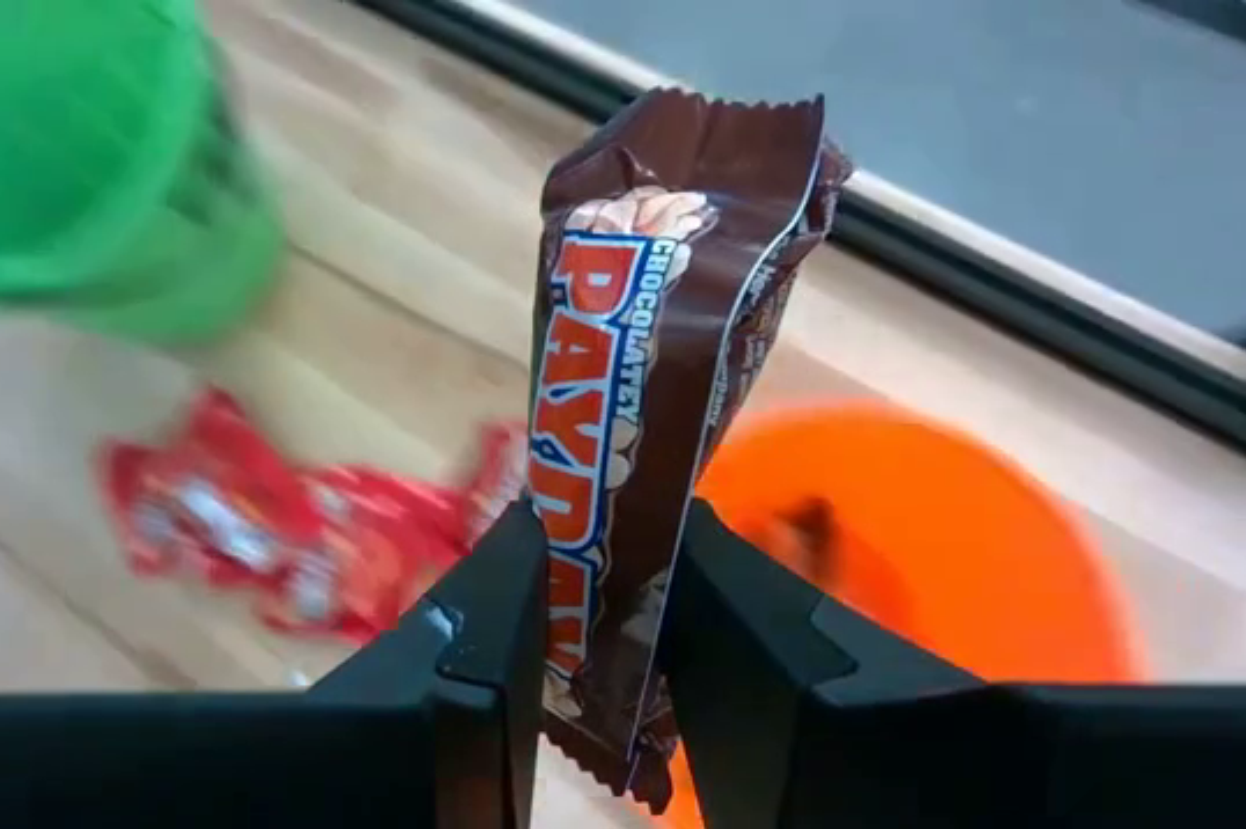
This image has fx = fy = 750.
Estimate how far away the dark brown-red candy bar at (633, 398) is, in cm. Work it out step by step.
Physical span ~ 7.8 cm
Edge pixels: (546, 706), (718, 102)
Span in the image = sqrt((718 - 546)**2 + (706 - 102)**2) = 628 px
Depth = focal length * physical span / span in the image = 750 * 7.8 / 628 = 9.3 cm
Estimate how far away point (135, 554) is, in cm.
36.3
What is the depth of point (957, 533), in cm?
24.9
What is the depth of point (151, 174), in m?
0.259
